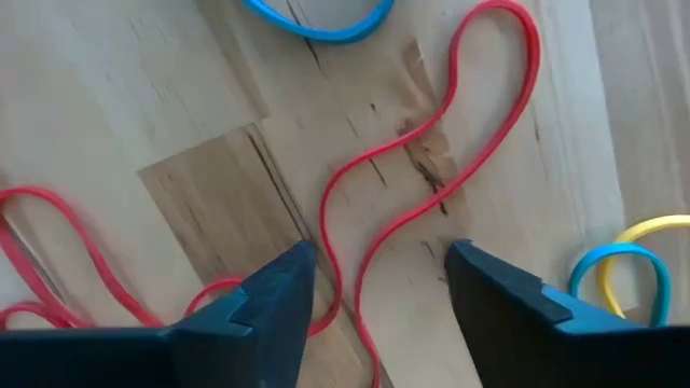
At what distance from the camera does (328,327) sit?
114 millimetres

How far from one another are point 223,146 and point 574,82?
9.6 centimetres

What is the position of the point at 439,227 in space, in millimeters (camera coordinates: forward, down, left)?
(104, 10, -26)

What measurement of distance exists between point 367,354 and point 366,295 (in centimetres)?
2.3

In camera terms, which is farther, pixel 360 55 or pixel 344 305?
pixel 344 305

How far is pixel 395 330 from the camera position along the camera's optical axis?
0.376 ft

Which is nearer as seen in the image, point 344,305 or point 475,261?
point 475,261

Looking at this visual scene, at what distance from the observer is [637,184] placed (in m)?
0.10

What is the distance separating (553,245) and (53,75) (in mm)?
148

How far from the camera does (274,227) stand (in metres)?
0.10

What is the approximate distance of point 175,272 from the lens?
0.11 meters

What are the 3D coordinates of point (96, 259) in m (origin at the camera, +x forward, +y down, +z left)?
(0.107, 0.020, 0.079)

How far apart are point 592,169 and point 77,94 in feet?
0.47

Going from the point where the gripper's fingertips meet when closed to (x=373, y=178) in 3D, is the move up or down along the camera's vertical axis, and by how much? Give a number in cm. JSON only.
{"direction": "up", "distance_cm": 2.3}

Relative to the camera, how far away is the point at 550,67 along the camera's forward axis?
9.0cm

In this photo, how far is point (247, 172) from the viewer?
0.10m

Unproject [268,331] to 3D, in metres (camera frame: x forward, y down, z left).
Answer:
(0.061, 0.024, 0.015)

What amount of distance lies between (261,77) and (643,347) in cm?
9.1

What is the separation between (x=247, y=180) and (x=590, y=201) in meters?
0.10

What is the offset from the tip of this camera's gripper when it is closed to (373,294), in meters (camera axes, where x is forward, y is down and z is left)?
(0.001, 0.013, 0.004)

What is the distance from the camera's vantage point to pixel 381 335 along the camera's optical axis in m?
0.12

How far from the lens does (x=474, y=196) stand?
0.331ft

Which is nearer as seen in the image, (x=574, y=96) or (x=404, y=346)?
(x=574, y=96)

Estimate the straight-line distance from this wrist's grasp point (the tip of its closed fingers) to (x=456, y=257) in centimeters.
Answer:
2.3

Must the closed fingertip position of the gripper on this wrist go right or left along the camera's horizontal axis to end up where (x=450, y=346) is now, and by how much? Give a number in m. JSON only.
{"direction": "right", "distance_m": 0.022}
